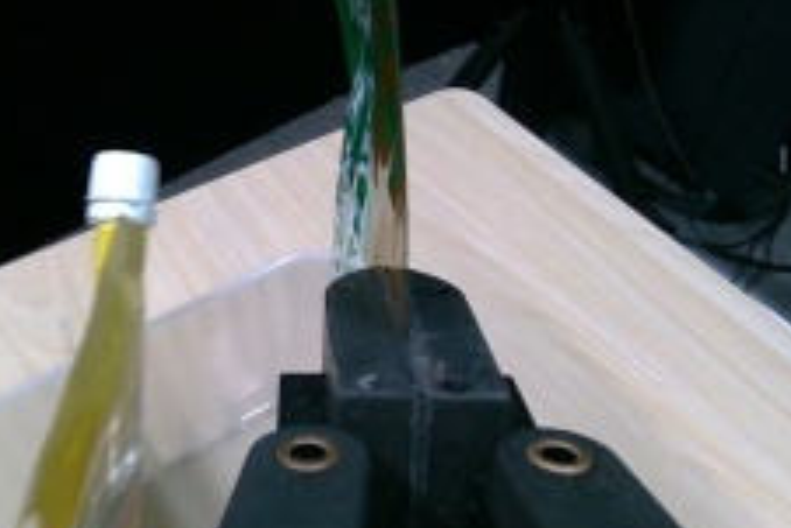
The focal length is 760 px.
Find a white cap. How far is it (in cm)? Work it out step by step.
Position in the image: (120, 183)
Opposite edges: (89, 188), (159, 188)
Size in pixels = 159 - 89 = 70 px
True size ~ 2.1 cm
Distance = focal length * true size / size in pixels = 760 * 2.1 / 70 = 22.8 cm
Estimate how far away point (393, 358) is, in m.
0.09
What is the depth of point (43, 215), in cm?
100.9
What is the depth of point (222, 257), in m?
0.48
